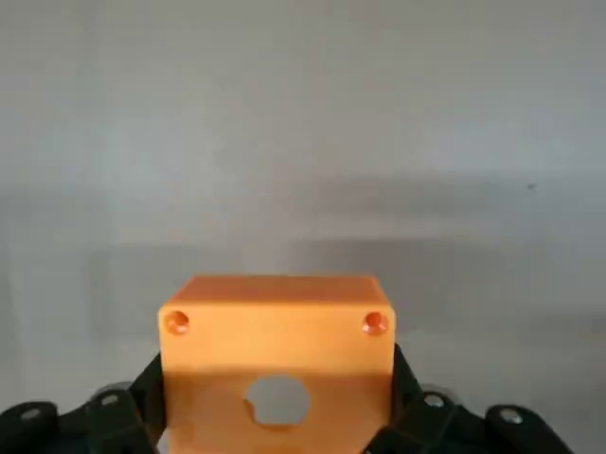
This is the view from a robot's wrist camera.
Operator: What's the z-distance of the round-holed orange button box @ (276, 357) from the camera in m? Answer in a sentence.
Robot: Seen from the camera, the round-holed orange button box @ (276, 357) lies at a depth of 0.117 m.
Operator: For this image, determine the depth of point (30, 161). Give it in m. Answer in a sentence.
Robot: The camera depth at point (30, 161) is 0.289 m.
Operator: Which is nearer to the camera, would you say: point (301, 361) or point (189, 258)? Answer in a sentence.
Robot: In the comparison between point (301, 361) and point (189, 258), the closer to the camera is point (301, 361).
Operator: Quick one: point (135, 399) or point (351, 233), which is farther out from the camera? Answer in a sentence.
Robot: Of point (351, 233) and point (135, 399), the one with the larger depth is point (351, 233).
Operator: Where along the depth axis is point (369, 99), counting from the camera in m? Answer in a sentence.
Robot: In camera coordinates, point (369, 99) has a depth of 0.288 m.
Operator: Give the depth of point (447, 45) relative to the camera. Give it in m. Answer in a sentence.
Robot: Point (447, 45) is at a depth of 0.284 m.
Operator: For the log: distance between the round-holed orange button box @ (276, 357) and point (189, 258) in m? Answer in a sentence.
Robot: distance from the round-holed orange button box @ (276, 357) to point (189, 258) is roughly 0.206 m
